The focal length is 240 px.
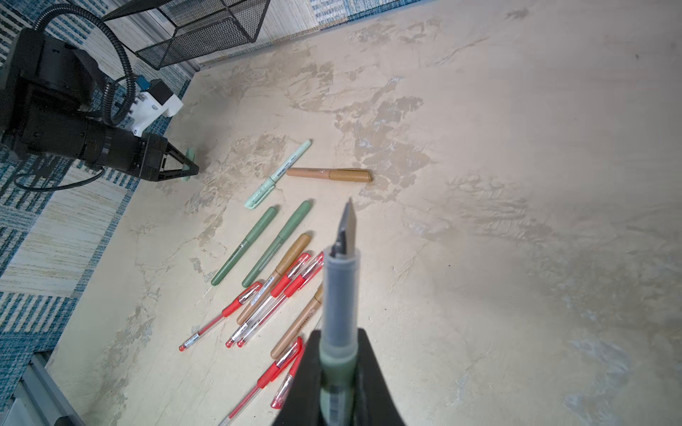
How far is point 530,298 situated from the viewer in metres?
0.20

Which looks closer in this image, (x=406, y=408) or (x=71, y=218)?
(x=406, y=408)

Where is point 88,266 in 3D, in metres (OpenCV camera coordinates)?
(-0.584, 0.123, 0.563)

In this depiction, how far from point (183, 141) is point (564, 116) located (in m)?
0.66

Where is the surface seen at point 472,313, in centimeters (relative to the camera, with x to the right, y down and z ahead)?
(12.0, 8.6, 21.3)

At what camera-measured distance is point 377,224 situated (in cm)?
28.1

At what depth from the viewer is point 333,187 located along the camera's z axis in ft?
1.07

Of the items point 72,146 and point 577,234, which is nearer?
point 577,234

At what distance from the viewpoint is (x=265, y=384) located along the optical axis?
26.3 cm

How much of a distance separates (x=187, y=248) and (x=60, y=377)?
1.083 ft

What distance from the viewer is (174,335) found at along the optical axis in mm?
353

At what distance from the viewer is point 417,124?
305mm

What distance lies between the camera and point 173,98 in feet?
1.30

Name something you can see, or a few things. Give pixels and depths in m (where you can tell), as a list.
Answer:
- mint pen [281,173]: 0.371 m
- red pens [292,274]: 0.297 m
- barrel [340,288]
- lone gold-brown pen [329,174]: 0.322 m

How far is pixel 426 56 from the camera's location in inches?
13.31

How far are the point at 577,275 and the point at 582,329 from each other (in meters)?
0.04

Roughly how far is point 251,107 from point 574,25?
1.595 feet

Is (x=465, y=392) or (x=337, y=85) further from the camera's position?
(x=337, y=85)
